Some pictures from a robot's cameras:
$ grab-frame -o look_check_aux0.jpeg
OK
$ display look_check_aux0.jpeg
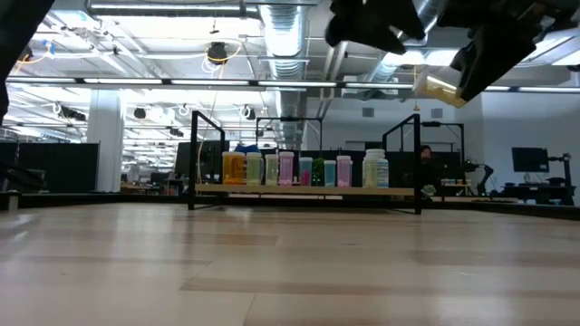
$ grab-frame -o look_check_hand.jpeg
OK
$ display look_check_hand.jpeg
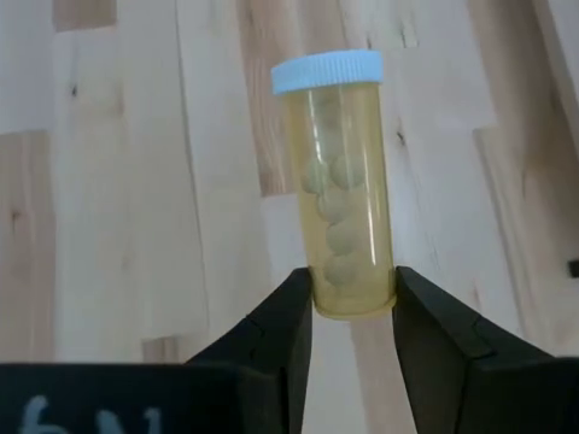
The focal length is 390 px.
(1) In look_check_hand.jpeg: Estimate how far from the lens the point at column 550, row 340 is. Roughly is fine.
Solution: 24 cm.
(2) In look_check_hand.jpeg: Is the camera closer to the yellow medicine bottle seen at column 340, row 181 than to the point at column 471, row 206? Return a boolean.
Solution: True
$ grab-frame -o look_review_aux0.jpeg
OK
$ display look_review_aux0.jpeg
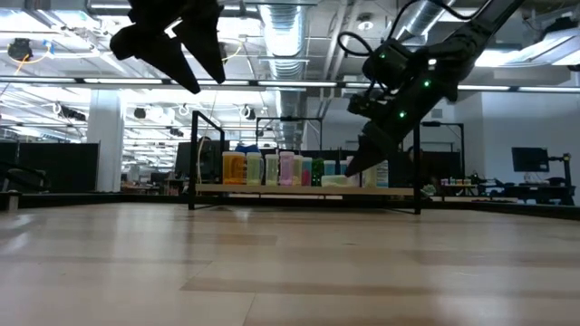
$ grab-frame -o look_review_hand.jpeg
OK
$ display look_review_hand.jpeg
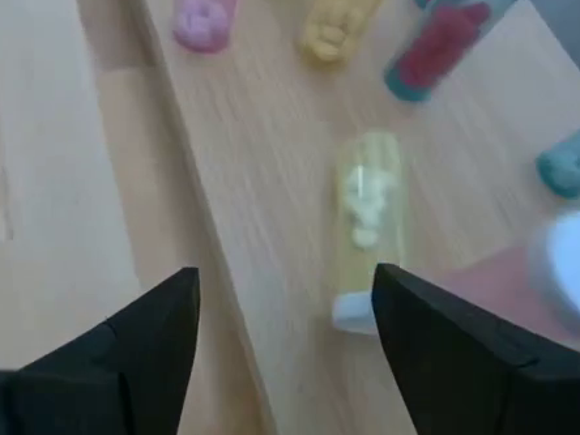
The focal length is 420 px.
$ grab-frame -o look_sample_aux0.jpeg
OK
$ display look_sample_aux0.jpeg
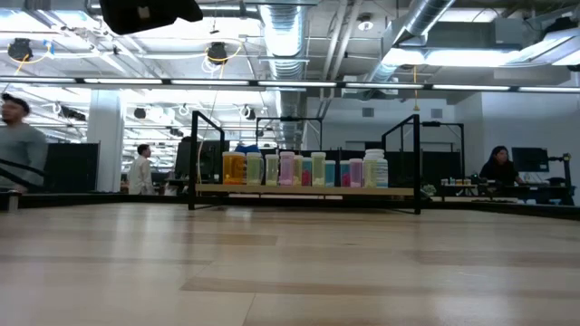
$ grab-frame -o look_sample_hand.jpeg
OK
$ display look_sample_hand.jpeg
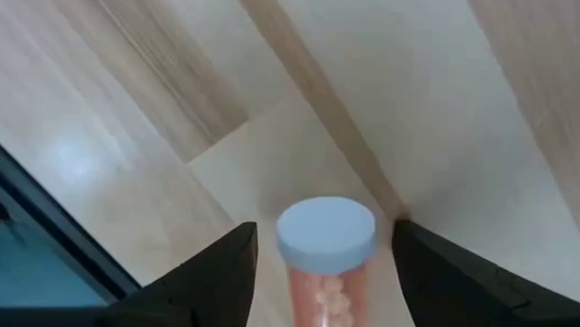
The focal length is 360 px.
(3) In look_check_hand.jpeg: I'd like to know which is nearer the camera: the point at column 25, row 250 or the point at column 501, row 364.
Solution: The point at column 501, row 364.
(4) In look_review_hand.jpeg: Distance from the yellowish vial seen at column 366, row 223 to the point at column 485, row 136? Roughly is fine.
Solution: 7 cm.
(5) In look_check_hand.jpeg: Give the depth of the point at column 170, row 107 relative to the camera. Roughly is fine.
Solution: 28 cm.
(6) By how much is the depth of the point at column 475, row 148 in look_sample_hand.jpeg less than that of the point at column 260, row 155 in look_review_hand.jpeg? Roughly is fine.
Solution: 6 cm.
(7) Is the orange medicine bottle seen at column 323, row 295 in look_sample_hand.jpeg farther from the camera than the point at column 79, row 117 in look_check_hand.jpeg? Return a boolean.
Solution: False
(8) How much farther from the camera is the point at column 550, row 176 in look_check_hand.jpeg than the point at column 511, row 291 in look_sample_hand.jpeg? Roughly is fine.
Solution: 20 cm.
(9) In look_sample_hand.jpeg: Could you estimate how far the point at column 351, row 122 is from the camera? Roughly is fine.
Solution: 9 cm.
